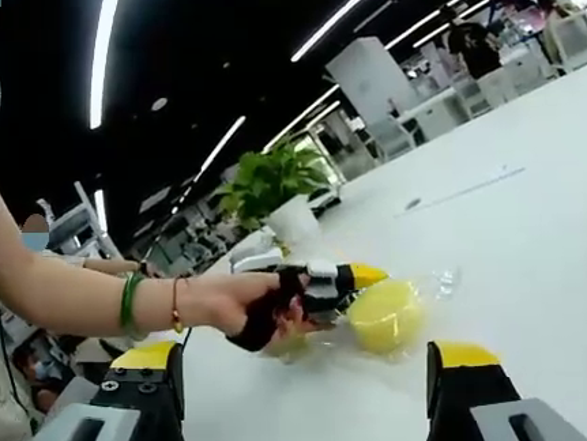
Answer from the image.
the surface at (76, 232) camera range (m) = 2.24
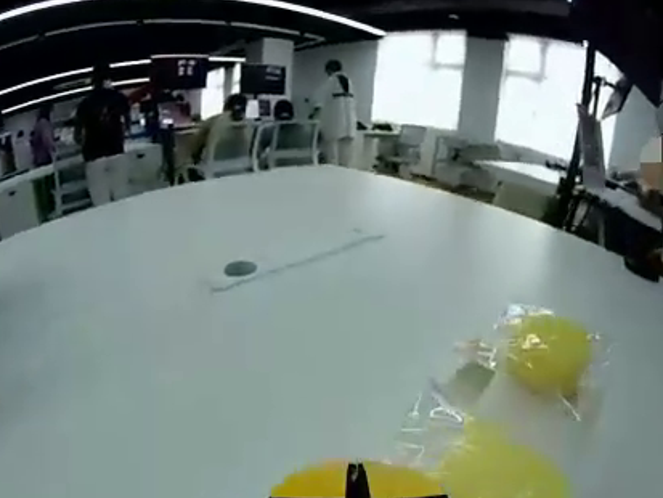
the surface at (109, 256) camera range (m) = 0.44
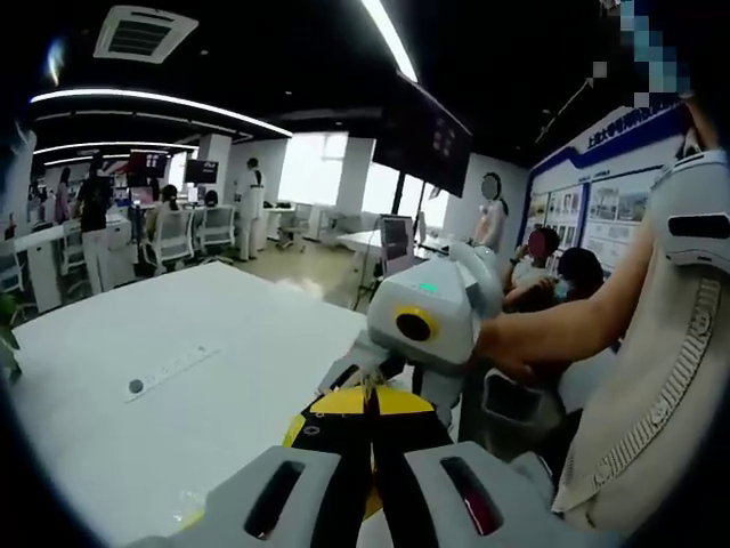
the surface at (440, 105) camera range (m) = 0.77
